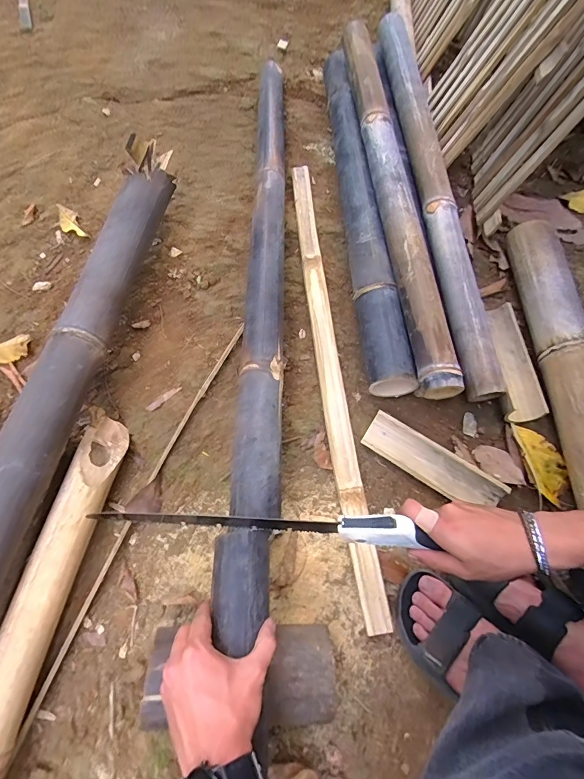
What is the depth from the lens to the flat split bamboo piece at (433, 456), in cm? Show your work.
Edges: (368, 427), (497, 503)
True size parallel to the image plane: about 24.4 cm
Size in pixels = sqrt((497 - 368)^2 + (503 - 427)^2) = 150 px
Focal length: about 390 px
Distance from the camera = focal length * true size / size in pixels = 390 * 24.4 / 150 = 63.4 cm
